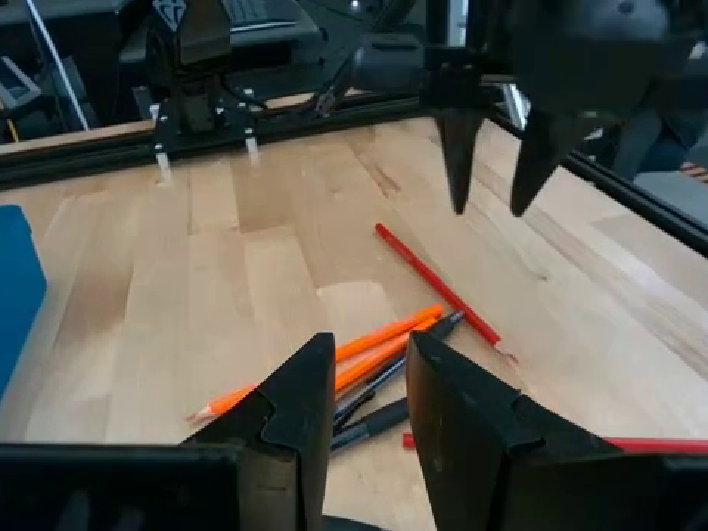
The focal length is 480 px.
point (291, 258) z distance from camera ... 386 mm.
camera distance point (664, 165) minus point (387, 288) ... 894 mm.
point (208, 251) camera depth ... 401 mm.
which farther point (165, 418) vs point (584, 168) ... Point (584, 168).
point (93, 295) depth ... 360 mm.
